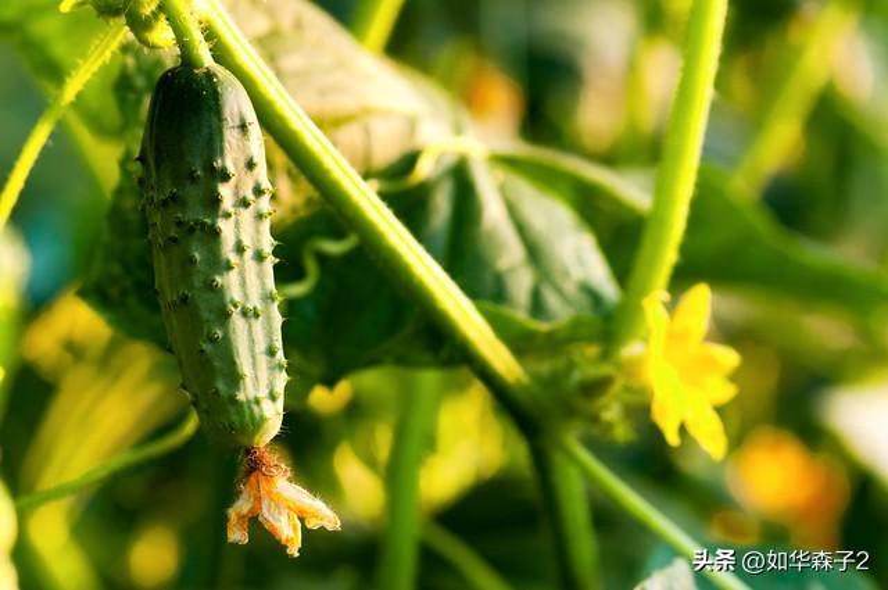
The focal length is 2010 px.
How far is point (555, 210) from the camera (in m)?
0.664
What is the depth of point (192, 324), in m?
0.485
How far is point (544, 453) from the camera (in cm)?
61.5
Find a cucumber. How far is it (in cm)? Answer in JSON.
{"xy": [215, 250], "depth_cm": 48.9}
